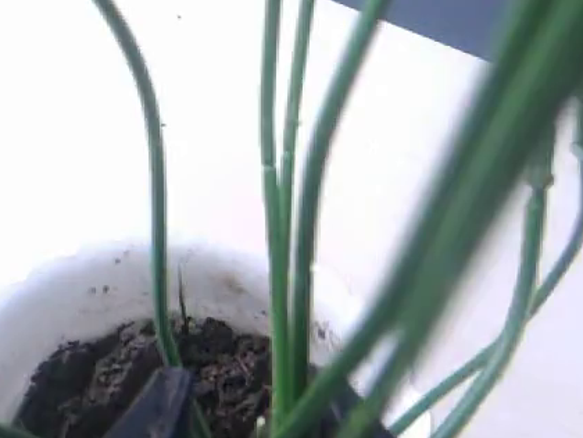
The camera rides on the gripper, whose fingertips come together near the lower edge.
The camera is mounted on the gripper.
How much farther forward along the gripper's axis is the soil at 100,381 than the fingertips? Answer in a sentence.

The approach-axis offset between the TCP and the soil at 100,381 is 2.6 inches.

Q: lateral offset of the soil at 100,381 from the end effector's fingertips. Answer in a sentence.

To line the gripper up with the soil at 100,381, it needs to move 1.6 inches to the left.

